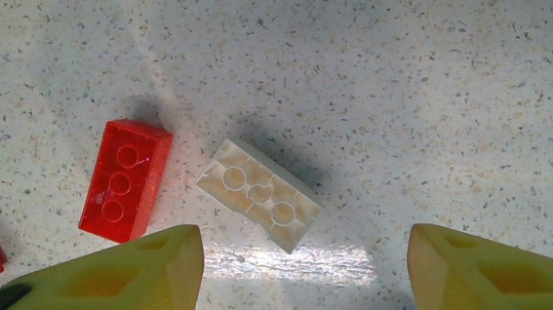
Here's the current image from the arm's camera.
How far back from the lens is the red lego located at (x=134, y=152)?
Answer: 20.9 centimetres
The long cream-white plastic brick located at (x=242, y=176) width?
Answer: 3.2 centimetres
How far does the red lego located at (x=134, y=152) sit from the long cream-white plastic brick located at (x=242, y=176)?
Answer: 6.2 centimetres
